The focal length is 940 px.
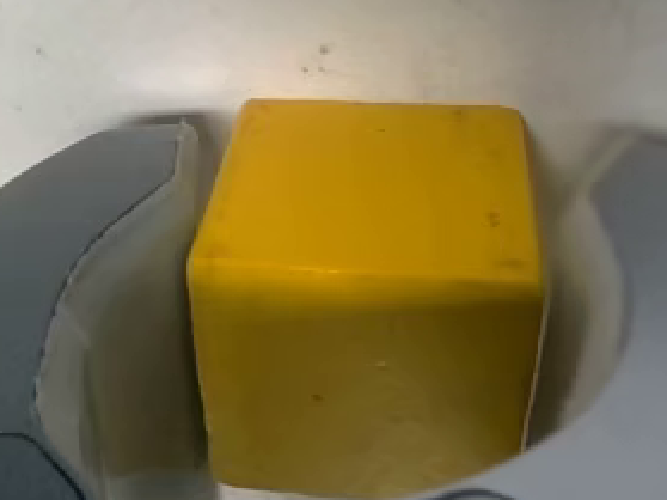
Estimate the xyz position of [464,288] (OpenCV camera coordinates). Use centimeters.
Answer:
(1.4, 0.4, 10.6)

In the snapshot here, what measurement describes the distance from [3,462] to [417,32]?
0.085 m

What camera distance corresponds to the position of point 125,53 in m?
0.136

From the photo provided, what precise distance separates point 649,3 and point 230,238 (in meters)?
0.063

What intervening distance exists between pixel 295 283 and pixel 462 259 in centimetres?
1.9

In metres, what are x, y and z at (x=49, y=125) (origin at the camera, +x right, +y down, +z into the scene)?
(-0.045, -0.020, 0.144)

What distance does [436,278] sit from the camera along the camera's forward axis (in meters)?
0.107

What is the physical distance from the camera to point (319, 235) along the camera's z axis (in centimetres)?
11.1

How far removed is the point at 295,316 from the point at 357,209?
0.052ft

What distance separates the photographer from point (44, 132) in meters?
0.145

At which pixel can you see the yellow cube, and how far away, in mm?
(369, 305), 108 mm

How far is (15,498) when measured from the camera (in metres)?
0.069

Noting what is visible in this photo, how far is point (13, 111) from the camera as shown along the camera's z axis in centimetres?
14.3

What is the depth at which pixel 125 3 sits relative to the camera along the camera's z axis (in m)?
0.131

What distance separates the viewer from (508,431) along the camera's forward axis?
117 millimetres
